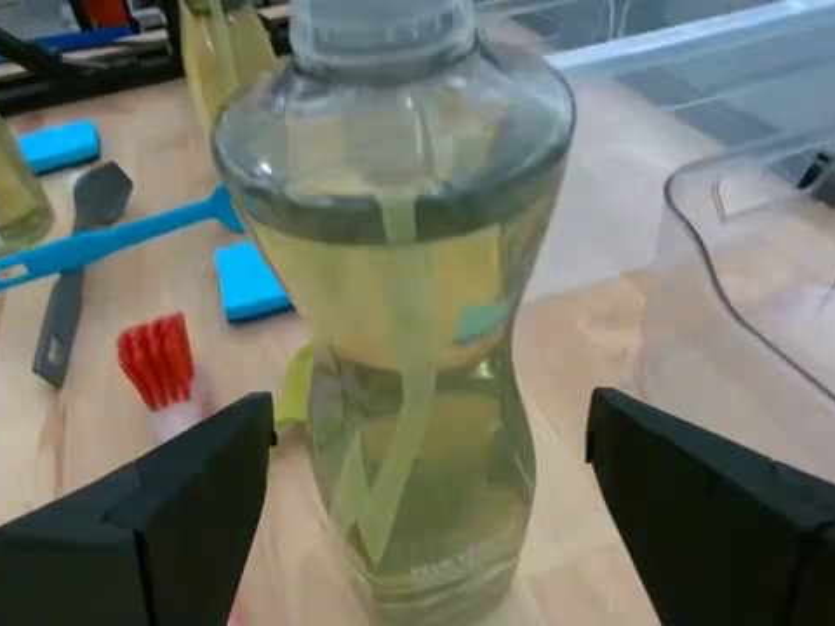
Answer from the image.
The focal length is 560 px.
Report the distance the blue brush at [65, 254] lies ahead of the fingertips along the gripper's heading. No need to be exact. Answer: 10in
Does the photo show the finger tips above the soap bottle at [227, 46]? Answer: no
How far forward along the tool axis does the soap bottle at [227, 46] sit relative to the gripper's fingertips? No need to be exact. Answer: 13in
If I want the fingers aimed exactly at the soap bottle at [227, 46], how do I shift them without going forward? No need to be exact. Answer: left by 4in, up by 4in
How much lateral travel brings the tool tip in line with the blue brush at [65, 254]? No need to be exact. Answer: left by 8in
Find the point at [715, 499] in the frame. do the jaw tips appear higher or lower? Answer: higher
